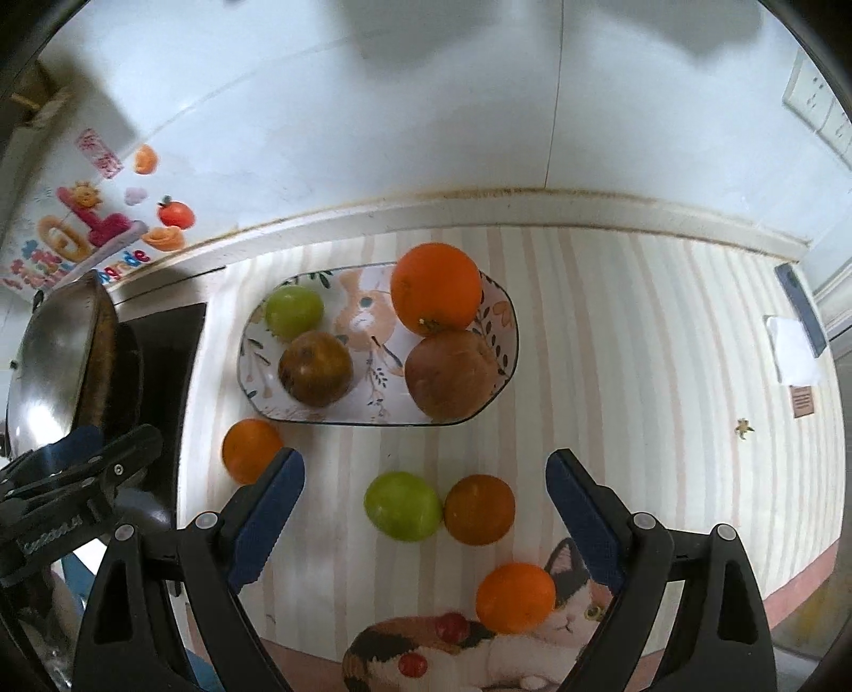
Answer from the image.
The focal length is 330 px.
Query: When the large orange at [253, 443] and the orange fruit at [436, 289] are slid together sideways, which edge of the orange fruit at [436, 289] makes contact, right or left?
Result: Left
Query: If x runs from the photo's left edge rightward, is the orange fruit at [436, 289]'s x minus the large orange at [253, 443]'s x positive?
Result: Yes
